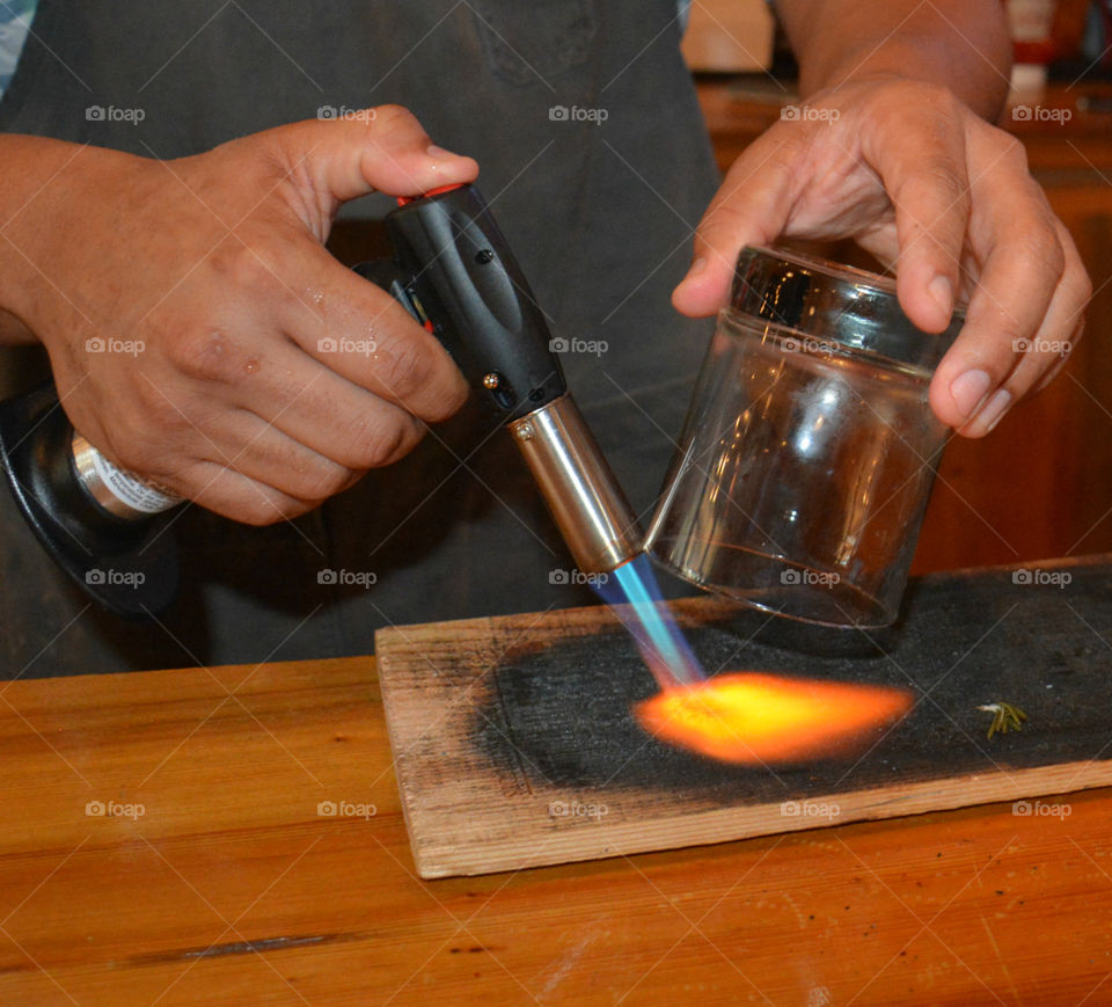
What's the distance from my viewpoint to the metal torch nozzle @ (578, 486)?
Answer: It's about 51.1 centimetres away.
Between the spot at (799, 672) and the metal torch nozzle @ (578, 486), what's the distance?
Answer: Somewhere around 10.4 centimetres.
camera to the upside-down glass jar @ (805, 446) distance pls
Answer: Depth: 47.2 centimetres.
Calculate the distance from the spot at (308, 467) to the upside-down glass jar @ (805, 446).
Answer: Straight line: 15.1 centimetres.
Is the spot at (308, 467) in excess of 24 centimetres from the lens?
Answer: Yes.
How far from the spot at (745, 722) is the spot at (687, 617)?
Answer: Somewhere around 6.6 centimetres.
is the spot at (799, 672) closer than 40 centimetres to the camera
Answer: No.
How far does the camera sit from the spot at (745, 722)?
Answer: Maybe 52.9 centimetres.
